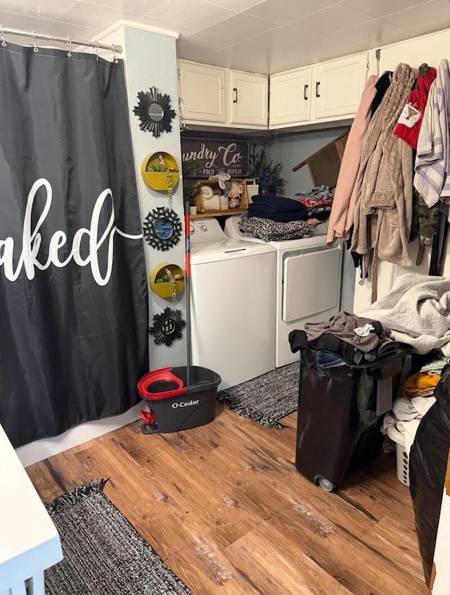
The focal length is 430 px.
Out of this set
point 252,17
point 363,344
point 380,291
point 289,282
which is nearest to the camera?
point 363,344

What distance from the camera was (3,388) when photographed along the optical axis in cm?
202

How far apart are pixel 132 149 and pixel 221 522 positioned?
1799mm

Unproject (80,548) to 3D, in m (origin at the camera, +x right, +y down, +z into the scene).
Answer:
(-0.56, 0.97, 1.67)

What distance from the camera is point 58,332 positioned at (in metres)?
2.12

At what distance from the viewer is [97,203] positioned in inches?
83.0

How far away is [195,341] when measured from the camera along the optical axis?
2.64 metres

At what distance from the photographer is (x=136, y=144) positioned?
7.32 ft

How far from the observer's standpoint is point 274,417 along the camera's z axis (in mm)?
2539

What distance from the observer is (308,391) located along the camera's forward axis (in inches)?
74.4

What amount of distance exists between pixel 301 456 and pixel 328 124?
2373 millimetres

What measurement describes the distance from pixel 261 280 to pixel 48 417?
1.49 m

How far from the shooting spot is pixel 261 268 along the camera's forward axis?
2.83 meters

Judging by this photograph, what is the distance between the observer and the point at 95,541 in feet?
5.60

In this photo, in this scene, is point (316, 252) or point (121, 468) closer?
point (121, 468)

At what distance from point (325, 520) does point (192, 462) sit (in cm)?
70

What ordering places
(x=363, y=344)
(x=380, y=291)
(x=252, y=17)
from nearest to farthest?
(x=363, y=344), (x=252, y=17), (x=380, y=291)

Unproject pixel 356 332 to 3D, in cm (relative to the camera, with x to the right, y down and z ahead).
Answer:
(53, 14, 173)

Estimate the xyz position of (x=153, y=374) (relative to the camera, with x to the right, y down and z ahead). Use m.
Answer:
(-0.41, 0.44, 2.46)

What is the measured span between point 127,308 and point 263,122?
5.79 feet

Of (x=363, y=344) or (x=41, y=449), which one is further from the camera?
(x=41, y=449)

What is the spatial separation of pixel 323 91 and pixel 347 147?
0.79m

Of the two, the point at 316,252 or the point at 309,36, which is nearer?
the point at 309,36
